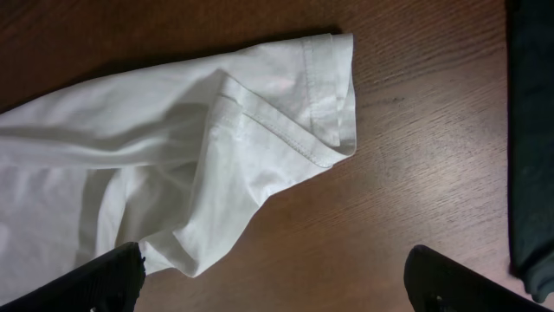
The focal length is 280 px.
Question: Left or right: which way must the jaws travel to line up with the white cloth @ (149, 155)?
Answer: Left, as far as I can tell.

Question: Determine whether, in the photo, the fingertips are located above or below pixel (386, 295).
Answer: The fingertips appear above pixel (386, 295) in the photo.

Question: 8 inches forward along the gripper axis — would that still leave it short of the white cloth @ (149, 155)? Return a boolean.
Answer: false

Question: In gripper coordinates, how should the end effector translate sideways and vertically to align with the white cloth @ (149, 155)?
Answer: Go 4.2 inches to the left and 1.1 inches down.

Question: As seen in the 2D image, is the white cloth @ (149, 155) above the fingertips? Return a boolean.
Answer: True.

